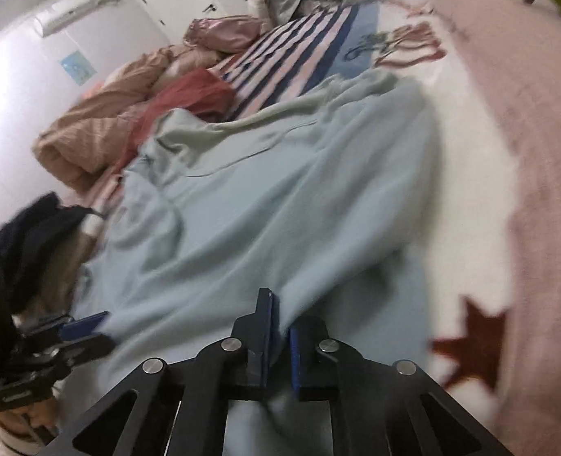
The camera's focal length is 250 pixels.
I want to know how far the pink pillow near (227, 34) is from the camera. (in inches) Looks like 29.0 inches.
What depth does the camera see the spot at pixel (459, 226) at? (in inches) Somewhere near 4.3 inches.
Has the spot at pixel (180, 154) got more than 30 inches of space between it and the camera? Nope.
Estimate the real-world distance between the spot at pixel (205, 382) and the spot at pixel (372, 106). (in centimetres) About 17.4 centimetres, straight-line.
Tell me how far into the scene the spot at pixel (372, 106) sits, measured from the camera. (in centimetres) The camera is 14.7 centimetres from the spot at pixel (372, 106).
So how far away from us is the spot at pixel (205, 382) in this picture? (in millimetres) Maybe 59 millimetres.
